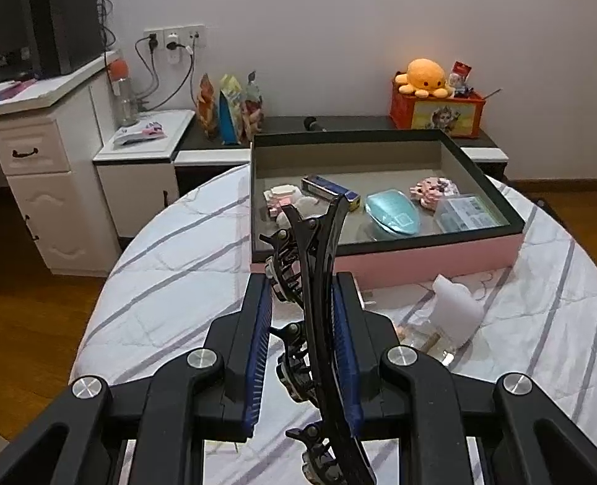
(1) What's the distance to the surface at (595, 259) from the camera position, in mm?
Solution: 1331 millimeters or so.
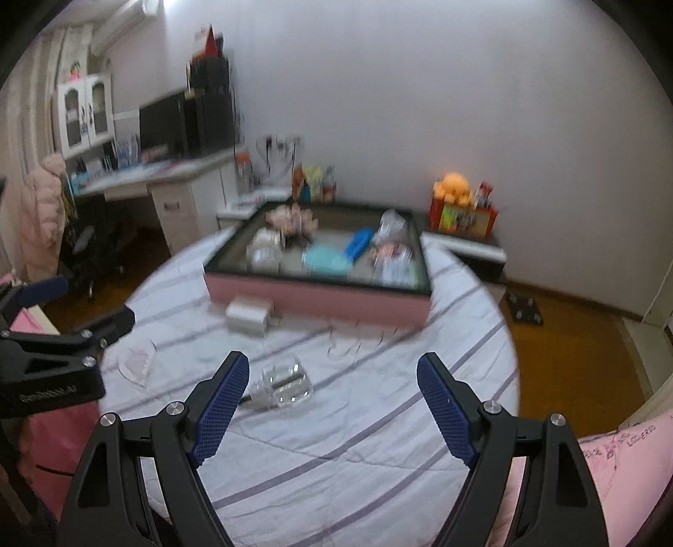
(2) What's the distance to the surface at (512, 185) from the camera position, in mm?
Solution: 1102 millimeters or so.
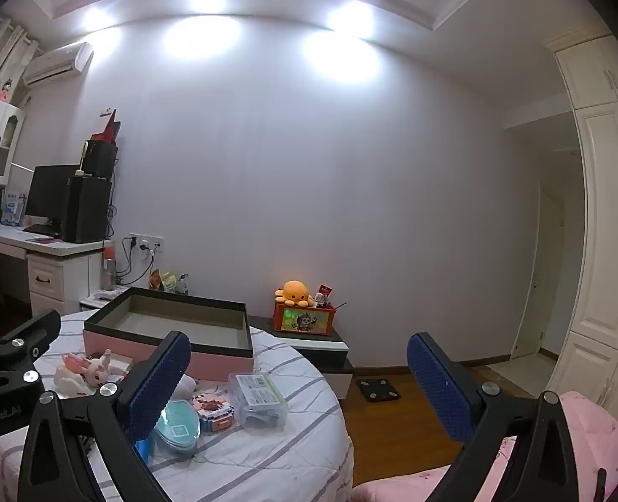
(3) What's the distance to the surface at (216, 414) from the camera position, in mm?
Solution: 239 millimeters or so.
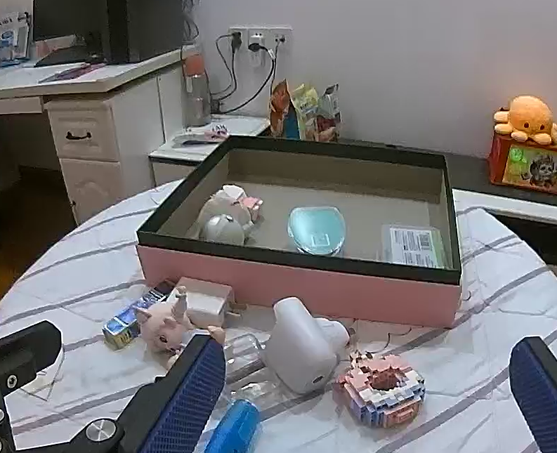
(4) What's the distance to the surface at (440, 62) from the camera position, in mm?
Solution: 1276 millimeters or so.
